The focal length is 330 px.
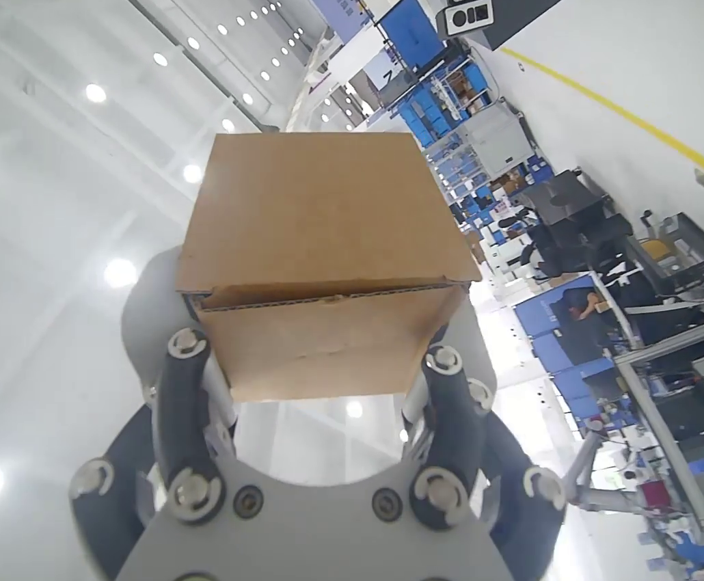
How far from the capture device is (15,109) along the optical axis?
11.438 feet

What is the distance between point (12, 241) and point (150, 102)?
3.35 metres

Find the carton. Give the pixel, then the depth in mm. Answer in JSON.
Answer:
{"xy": [320, 258], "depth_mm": 89}

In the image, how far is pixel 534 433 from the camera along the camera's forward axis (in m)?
6.03

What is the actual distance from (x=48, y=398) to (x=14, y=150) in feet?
10.51

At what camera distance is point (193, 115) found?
5.87 metres

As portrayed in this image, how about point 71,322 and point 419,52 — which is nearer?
point 71,322

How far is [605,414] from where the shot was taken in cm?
320.3

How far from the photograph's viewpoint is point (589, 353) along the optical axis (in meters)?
3.02

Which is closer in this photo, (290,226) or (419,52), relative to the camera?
(290,226)

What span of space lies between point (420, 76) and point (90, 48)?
6.01m

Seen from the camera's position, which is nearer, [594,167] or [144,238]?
[594,167]

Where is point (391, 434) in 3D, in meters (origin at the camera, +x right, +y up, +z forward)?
(0.867, -3.198, 7.494)

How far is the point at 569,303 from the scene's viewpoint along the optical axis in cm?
337.9

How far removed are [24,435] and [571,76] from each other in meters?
6.98

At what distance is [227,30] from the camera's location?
682.7 centimetres

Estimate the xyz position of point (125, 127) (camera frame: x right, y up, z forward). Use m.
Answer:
(-3.707, 2.677, 4.779)

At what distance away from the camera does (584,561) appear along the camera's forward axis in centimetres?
544.1
